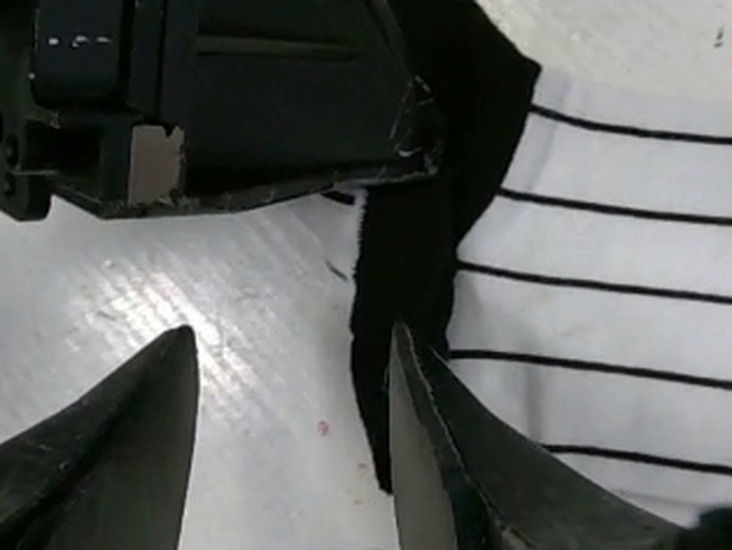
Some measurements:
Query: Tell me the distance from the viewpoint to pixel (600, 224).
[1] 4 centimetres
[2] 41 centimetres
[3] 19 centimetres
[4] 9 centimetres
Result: 3
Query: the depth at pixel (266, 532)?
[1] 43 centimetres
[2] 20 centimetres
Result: 2
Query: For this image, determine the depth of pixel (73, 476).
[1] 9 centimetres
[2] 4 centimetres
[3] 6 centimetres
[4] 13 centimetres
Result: 1
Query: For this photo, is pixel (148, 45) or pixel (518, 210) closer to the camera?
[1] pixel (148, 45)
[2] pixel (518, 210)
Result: 1
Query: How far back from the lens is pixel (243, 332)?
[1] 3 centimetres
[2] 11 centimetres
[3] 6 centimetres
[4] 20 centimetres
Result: 4
